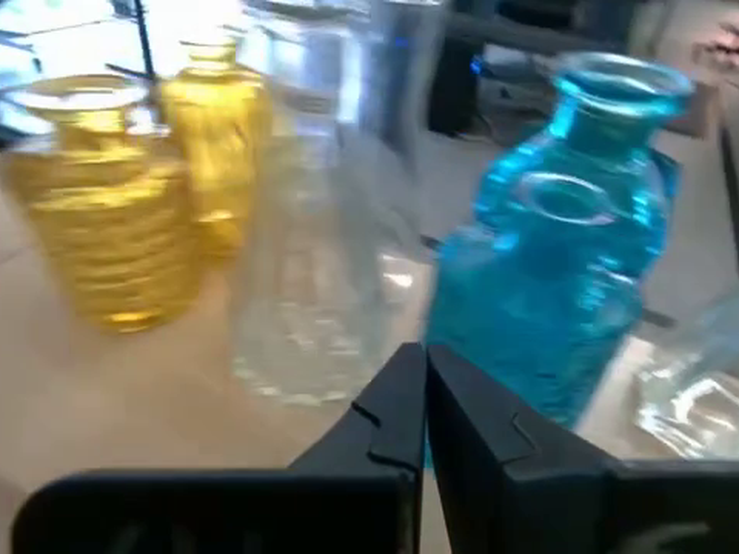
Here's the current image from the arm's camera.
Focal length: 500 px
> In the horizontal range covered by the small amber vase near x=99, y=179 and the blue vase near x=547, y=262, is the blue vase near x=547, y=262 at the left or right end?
right
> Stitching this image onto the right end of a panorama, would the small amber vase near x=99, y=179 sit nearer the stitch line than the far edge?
yes
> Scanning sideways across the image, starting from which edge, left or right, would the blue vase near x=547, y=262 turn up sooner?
right
